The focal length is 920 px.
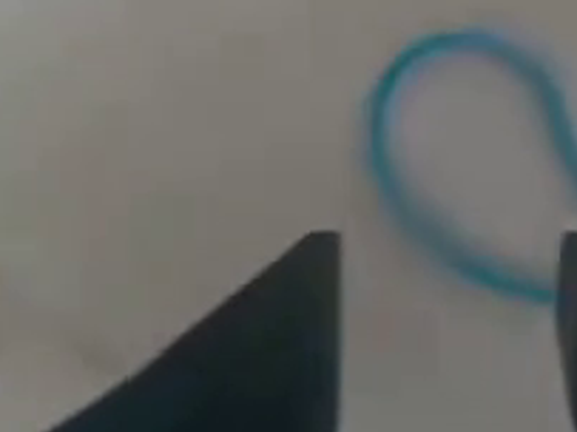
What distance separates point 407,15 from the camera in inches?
5.36

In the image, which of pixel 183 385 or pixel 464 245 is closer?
pixel 183 385

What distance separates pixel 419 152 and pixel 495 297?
2.6cm

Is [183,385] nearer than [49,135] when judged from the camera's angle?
Yes

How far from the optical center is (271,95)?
13.6 cm

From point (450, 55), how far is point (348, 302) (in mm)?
40

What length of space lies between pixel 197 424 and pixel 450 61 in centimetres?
8.7

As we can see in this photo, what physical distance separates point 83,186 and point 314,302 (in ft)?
0.192

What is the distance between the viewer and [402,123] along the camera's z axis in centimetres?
13.8

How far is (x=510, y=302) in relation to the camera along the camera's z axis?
0.143m

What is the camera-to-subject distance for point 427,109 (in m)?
0.138

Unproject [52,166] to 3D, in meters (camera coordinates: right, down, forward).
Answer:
(-0.034, -0.007, 0.136)

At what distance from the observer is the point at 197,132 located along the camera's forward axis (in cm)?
13.7

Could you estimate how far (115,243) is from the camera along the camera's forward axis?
138 mm

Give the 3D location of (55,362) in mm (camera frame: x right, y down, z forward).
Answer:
(-34, 21, 140)

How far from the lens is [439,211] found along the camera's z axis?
14.1 cm
